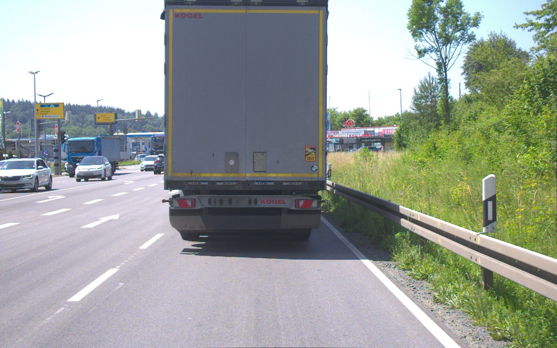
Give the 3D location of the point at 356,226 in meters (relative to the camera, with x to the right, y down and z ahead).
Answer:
(1.75, 1.20, 21.58)

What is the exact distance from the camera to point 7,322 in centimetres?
920

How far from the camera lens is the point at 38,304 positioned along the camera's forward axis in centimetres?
1041

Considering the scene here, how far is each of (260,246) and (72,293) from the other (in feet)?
20.4

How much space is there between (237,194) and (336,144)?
3.95 metres

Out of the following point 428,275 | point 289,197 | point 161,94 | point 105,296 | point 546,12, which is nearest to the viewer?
point 105,296

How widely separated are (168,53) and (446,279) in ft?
19.5

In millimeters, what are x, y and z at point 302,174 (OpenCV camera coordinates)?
(401, 61, 15263)

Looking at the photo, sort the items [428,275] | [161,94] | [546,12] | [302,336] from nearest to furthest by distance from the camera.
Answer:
[302,336], [428,275], [161,94], [546,12]

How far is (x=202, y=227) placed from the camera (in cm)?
1526

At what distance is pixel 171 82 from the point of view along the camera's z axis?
14.9 meters

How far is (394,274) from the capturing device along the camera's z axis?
13.1 meters

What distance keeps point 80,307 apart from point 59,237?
892 centimetres

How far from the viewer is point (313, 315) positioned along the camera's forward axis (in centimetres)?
968

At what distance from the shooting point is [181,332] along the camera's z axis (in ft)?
28.5

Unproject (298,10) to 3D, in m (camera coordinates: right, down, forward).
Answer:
(0.34, -2.44, 15.21)

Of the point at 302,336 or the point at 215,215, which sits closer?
the point at 302,336

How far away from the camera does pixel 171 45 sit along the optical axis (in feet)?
49.6

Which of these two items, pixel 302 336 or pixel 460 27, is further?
pixel 460 27

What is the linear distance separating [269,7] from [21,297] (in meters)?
6.38

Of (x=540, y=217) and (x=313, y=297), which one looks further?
(x=540, y=217)

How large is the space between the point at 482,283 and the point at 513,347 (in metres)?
2.72

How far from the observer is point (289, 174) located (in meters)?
15.2
